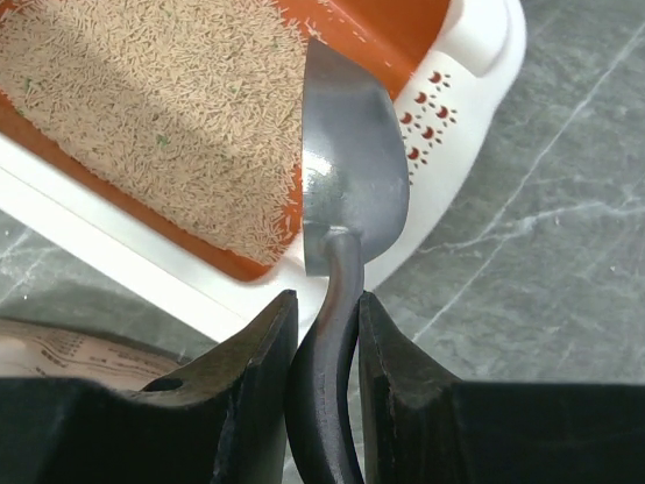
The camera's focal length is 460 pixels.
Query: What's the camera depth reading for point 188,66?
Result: 34.8 cm
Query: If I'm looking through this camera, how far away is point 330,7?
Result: 36.7 cm
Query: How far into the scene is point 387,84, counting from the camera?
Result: 38.0 cm
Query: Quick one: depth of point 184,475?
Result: 5.6 cm
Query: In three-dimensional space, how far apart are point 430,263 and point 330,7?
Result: 22.8 cm
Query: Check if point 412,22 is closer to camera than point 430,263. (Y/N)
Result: Y
